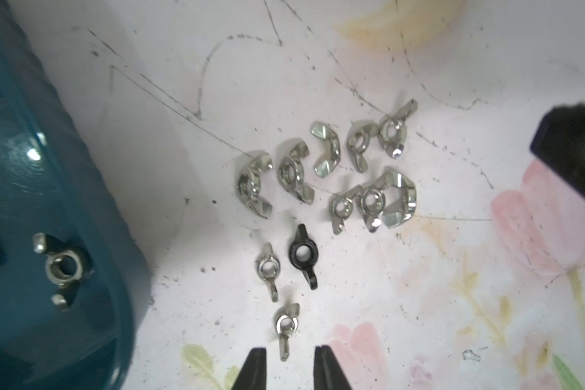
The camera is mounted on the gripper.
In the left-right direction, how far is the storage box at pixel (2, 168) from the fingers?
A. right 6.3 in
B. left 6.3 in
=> B.
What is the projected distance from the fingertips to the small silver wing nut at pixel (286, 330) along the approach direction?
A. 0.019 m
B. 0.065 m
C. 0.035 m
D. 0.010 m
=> B.
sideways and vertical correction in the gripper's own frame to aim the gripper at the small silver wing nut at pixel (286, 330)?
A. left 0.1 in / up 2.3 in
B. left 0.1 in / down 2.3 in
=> B.
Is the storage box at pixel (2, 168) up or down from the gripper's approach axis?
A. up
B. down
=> A.
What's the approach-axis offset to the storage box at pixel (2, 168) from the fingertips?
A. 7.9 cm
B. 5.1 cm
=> A.
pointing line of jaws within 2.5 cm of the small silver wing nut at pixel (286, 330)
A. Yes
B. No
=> B.
